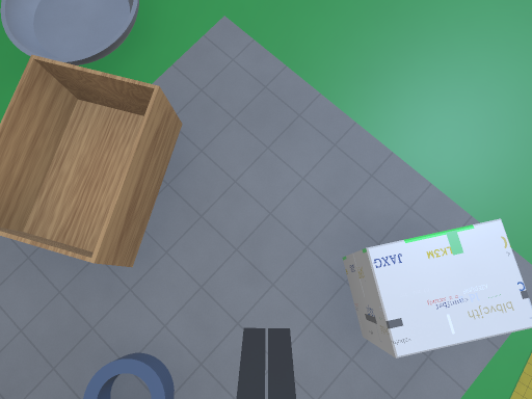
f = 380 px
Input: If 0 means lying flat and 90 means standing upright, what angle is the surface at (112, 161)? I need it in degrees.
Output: 0
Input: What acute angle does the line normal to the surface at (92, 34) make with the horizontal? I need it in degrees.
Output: 90
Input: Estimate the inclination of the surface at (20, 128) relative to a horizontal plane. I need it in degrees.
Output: 90
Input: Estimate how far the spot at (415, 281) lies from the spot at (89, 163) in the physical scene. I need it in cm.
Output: 22.2
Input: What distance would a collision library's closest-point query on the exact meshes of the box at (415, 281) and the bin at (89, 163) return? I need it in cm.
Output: 13.2
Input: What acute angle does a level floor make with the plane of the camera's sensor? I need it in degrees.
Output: 13
